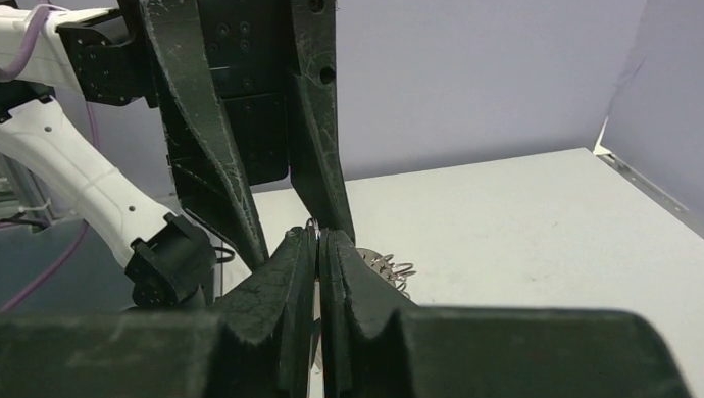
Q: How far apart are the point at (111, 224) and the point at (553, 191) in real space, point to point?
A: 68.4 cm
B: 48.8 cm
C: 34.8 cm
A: A
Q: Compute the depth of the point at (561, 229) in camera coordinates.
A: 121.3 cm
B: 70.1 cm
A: B
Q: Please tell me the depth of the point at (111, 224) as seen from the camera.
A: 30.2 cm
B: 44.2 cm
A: B
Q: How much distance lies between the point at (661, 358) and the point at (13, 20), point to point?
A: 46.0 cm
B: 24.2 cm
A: A
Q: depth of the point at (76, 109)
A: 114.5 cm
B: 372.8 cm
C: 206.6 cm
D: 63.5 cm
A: D
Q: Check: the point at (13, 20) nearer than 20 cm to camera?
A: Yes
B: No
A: B
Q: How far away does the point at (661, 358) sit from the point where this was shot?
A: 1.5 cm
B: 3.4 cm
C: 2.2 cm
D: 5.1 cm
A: B
